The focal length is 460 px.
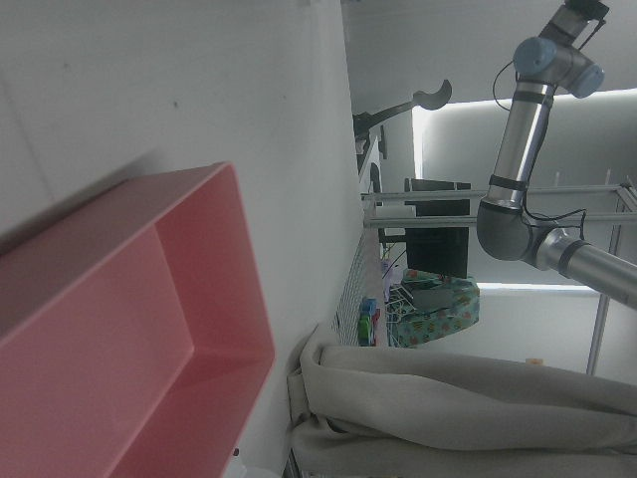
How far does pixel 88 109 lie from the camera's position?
0.391m

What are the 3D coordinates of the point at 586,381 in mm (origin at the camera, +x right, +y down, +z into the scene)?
(479, 261, 826)

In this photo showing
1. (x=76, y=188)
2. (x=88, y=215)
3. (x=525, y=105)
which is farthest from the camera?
(x=525, y=105)

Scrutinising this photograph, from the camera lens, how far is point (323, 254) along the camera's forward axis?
1124 millimetres

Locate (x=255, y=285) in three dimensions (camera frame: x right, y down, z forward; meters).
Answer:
(-0.069, 0.051, 0.483)

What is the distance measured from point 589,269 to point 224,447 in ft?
2.874

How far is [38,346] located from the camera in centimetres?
34.0

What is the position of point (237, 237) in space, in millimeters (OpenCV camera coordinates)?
(-84, 1, 460)

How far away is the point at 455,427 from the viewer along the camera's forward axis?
0.784m

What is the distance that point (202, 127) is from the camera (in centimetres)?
57.2

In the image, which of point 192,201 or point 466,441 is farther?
point 466,441

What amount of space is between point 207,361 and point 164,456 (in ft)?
0.407

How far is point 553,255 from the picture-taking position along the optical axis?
104.2cm

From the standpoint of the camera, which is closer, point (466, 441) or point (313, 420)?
point (466, 441)

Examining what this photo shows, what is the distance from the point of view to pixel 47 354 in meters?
0.348

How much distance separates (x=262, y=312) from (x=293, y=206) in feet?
1.409

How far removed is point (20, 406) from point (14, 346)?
0.144 ft

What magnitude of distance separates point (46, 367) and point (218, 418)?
17.0 centimetres

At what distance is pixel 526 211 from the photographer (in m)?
1.082

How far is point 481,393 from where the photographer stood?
2.786 ft

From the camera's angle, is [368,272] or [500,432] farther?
[368,272]

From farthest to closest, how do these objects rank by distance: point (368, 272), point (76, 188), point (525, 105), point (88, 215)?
1. point (368, 272)
2. point (525, 105)
3. point (76, 188)
4. point (88, 215)

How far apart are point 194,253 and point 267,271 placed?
298 mm
